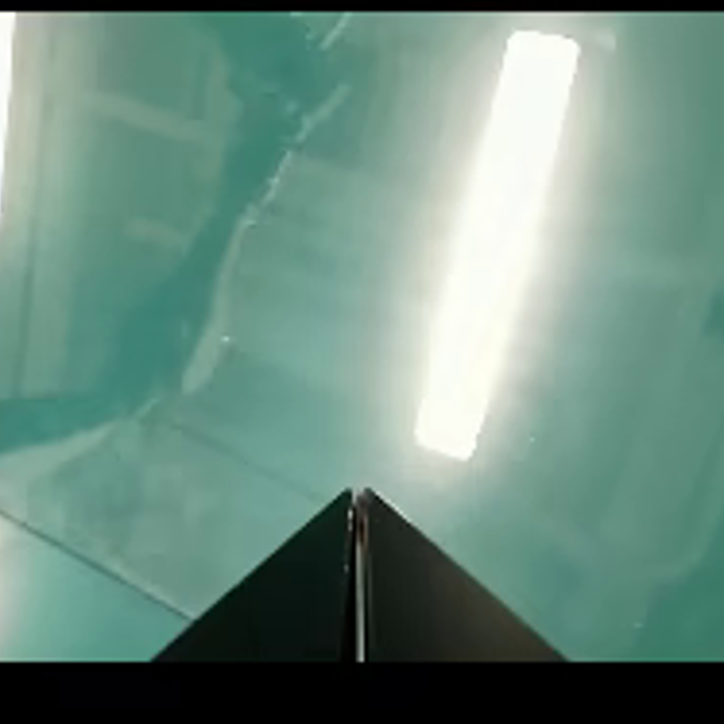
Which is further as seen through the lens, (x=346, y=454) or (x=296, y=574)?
(x=346, y=454)

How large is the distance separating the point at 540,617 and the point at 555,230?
0.17m

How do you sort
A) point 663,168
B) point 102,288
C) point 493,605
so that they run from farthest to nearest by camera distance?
point 102,288
point 663,168
point 493,605

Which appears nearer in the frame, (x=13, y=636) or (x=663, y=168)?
(x=663, y=168)

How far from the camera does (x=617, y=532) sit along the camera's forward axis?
37.4 centimetres

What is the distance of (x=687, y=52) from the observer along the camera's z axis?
33.1 cm

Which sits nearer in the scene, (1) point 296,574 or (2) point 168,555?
(1) point 296,574

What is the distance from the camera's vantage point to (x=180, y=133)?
43.6cm

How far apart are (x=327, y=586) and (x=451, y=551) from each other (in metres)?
0.29

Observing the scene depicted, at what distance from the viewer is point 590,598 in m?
0.39

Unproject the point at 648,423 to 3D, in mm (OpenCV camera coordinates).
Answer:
(113, 25, 358)

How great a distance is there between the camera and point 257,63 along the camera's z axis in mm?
409

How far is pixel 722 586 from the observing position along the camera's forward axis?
359 millimetres

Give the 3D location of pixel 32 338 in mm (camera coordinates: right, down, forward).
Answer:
(-194, -14, 513)

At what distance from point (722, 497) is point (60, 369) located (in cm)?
35.4

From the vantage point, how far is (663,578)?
36.9 cm

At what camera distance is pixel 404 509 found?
414 mm

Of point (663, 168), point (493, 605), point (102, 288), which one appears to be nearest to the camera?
point (493, 605)

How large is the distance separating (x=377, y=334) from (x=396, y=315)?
1.4cm

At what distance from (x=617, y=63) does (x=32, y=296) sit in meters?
0.34

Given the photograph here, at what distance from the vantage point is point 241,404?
1.463ft

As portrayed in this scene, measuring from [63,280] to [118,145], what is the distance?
0.09m

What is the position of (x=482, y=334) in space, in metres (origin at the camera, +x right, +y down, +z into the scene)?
(0.051, -0.011, 0.382)
